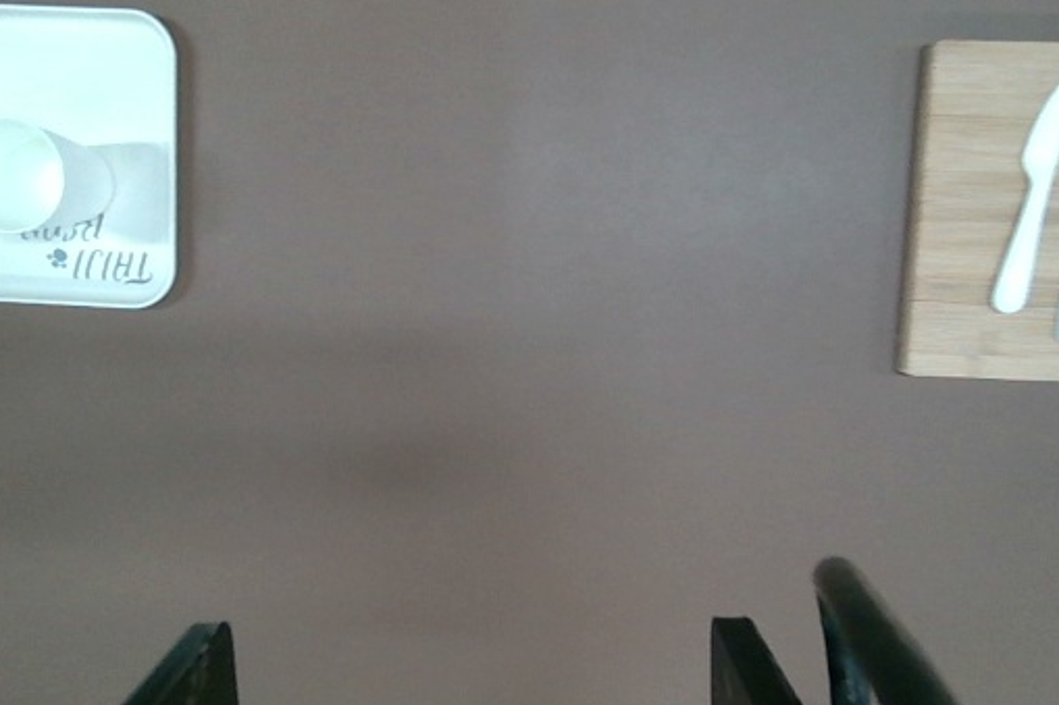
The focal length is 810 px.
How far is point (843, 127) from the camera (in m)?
0.581
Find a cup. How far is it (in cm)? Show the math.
Pixel: (9, 173)
Edges: (32, 125), (32, 229)
Apparent size = 229 - 125 = 104 px
Actual size ~ 7.2 cm
Distance = focal length * actual size / apparent size = 810 * 7.2 / 104 = 56.1 cm
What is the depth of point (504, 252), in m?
0.603
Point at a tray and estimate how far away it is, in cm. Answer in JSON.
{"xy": [127, 65], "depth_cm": 59.7}
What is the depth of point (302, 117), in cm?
59.9
